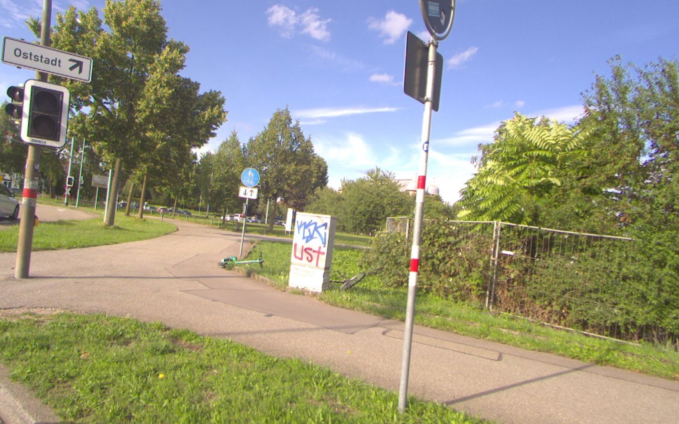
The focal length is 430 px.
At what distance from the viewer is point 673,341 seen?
23.9 ft

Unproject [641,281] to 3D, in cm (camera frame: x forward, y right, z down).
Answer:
(776, 525, 118)

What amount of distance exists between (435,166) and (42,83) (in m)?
6.70

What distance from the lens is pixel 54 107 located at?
6.84 m

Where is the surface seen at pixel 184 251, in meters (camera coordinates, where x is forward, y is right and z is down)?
(13.31, -4.95, 1.21)

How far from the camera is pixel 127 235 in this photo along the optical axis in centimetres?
1657

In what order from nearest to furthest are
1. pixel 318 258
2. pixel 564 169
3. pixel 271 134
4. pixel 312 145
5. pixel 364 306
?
pixel 364 306, pixel 318 258, pixel 564 169, pixel 271 134, pixel 312 145

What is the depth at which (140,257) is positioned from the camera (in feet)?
35.8

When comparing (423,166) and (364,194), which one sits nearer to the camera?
(423,166)

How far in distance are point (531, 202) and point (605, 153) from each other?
174 cm

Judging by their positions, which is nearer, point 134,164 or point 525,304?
point 525,304

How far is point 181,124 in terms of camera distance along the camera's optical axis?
17597mm

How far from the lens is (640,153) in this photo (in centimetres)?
784

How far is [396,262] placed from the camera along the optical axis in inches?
497

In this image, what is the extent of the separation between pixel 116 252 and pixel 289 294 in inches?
238

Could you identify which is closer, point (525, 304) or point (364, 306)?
point (364, 306)

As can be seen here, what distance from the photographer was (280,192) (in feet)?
99.1

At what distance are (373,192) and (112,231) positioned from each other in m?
46.4

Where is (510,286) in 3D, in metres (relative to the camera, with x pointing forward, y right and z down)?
(9.16, 3.59, 1.51)

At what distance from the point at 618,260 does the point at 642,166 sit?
64.8 inches

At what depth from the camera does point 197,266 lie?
34.4ft

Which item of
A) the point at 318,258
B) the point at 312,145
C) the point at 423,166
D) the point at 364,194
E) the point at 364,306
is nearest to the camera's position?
the point at 423,166

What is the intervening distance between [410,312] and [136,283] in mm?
4926
